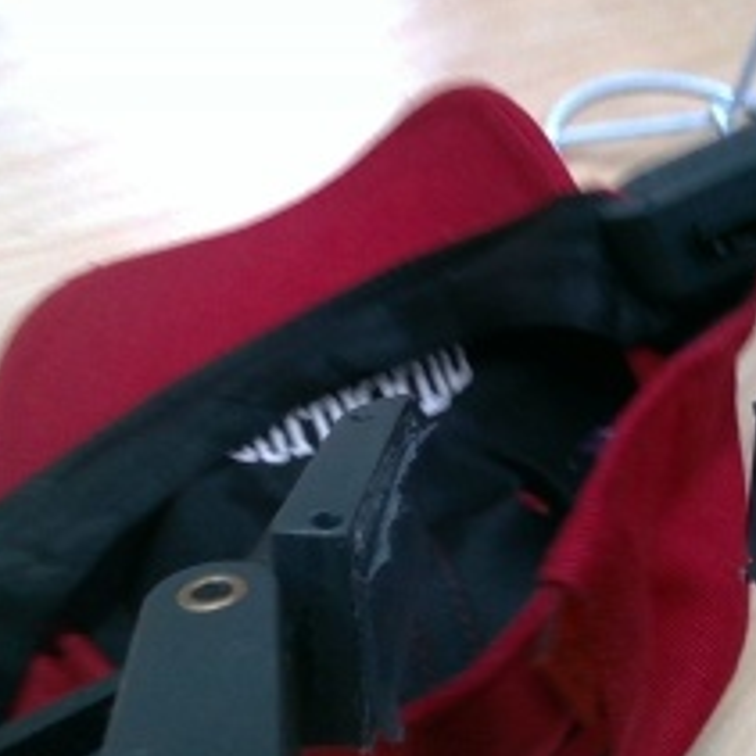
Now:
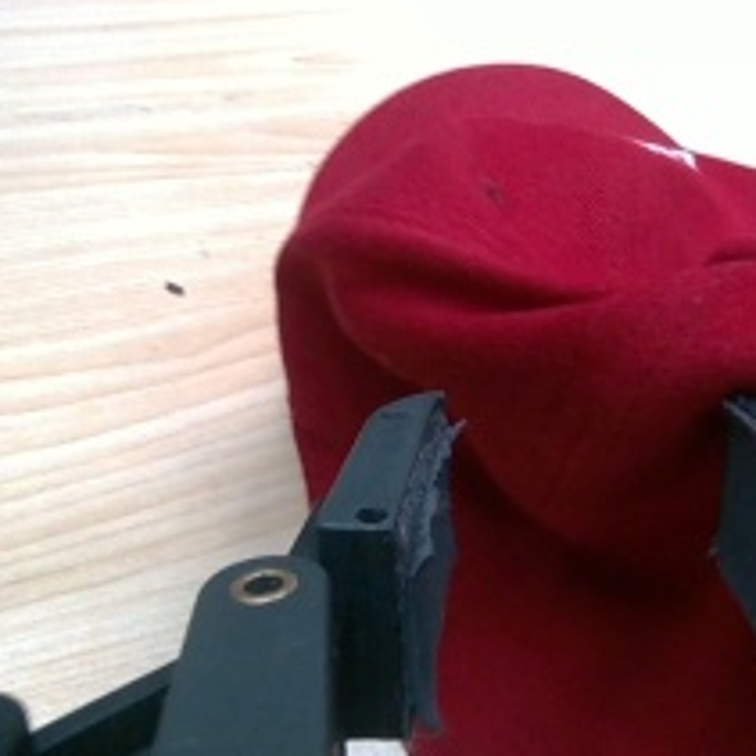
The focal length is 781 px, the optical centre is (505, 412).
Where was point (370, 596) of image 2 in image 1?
on the gripper
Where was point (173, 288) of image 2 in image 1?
out of view
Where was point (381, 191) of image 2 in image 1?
moved
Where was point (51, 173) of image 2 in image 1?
out of view
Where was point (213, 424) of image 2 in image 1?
out of view
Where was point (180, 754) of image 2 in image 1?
on the gripper
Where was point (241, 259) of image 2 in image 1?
out of view
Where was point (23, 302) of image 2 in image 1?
out of view
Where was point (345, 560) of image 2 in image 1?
on the gripper
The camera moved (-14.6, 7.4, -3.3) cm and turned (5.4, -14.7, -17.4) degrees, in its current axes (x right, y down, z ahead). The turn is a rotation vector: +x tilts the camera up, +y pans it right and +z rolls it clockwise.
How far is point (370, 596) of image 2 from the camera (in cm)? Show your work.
Same point in image 1: it moves with the camera, so can't triangulate
Depth ~ 7.4 cm
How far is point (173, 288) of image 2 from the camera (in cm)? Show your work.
Same point in image 1: out of view, so can't triangulate
Depth ~ 24.3 cm
